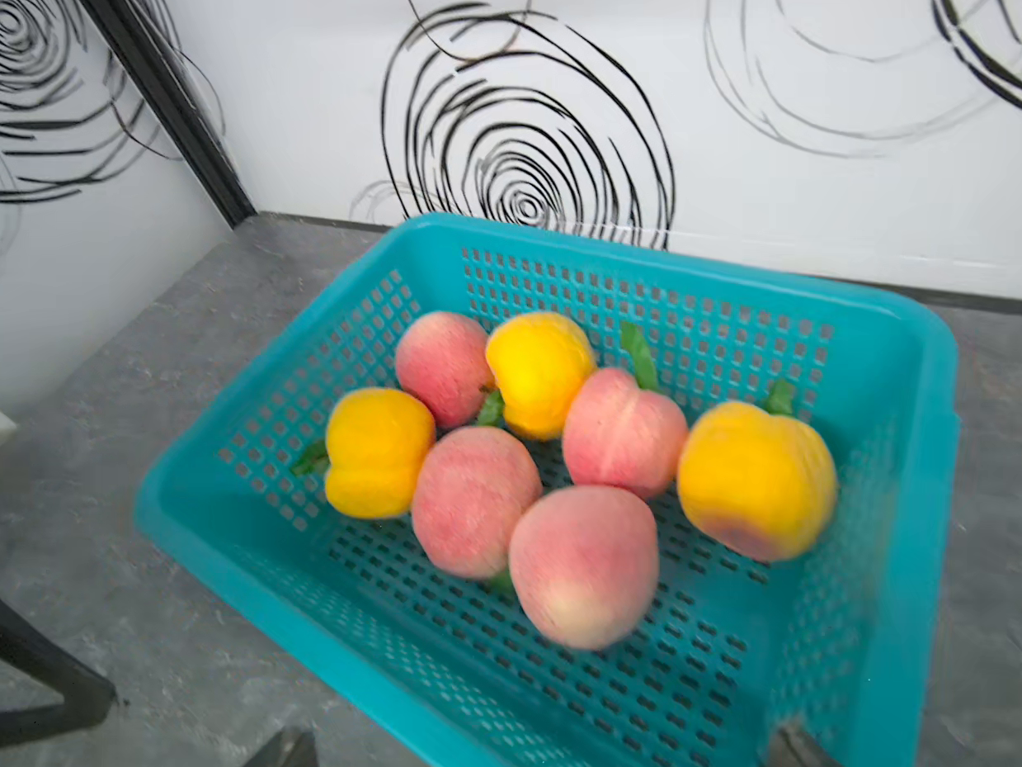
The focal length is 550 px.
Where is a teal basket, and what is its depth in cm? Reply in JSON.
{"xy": [609, 747], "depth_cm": 26.8}
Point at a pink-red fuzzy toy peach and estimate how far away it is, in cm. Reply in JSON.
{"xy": [582, 551], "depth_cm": 25.7}
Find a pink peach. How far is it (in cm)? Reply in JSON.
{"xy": [445, 372], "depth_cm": 36.3}
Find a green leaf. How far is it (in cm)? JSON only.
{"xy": [632, 334], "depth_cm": 30.9}
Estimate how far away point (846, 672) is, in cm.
19.4
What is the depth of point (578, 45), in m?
0.442
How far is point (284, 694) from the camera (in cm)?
31.8
